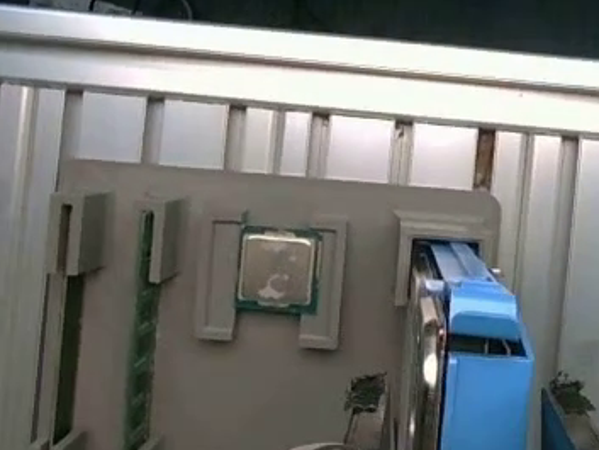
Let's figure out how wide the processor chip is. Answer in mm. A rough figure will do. Measured across, the processor chip comes to 34 millimetres.
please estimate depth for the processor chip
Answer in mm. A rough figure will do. From the viewpoint of this photo, the processor chip is 299 millimetres away.
